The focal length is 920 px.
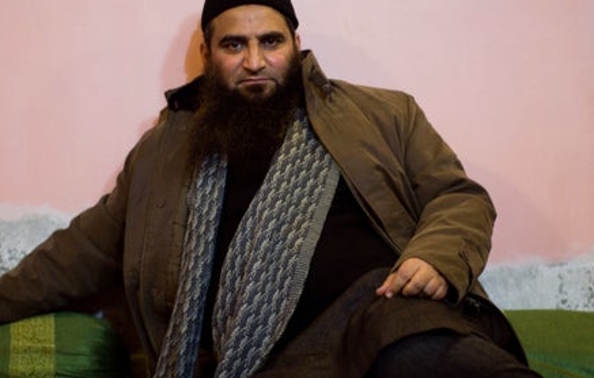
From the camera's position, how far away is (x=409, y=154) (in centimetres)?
273

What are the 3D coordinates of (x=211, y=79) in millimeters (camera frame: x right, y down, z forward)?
(-262, -333, 2811)

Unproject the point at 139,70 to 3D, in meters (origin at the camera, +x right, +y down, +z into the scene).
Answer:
(-0.54, -0.41, 3.15)

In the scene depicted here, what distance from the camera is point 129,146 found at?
3.15 metres

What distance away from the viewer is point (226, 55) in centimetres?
276

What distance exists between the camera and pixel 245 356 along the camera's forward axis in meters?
2.29

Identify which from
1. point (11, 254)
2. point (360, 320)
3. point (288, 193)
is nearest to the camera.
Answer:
point (360, 320)

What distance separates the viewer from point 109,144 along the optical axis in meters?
3.15

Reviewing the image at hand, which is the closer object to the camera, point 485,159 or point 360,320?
point 360,320

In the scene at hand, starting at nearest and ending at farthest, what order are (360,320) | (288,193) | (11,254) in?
(360,320)
(288,193)
(11,254)

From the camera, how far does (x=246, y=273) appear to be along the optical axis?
7.79 feet

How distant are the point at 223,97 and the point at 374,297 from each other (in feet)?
2.76

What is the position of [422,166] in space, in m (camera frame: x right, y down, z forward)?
(0.36, -0.06, 2.69)

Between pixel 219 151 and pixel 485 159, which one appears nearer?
pixel 219 151

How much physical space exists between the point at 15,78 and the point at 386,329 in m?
1.74

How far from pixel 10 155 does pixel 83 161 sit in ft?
0.82

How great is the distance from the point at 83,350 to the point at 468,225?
1.24m

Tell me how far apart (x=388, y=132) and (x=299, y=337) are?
745 millimetres

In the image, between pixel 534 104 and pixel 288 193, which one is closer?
pixel 288 193

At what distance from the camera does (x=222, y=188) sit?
104 inches

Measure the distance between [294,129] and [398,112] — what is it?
0.34 metres

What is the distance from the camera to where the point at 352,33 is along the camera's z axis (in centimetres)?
316

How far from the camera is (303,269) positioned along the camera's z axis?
2364 mm
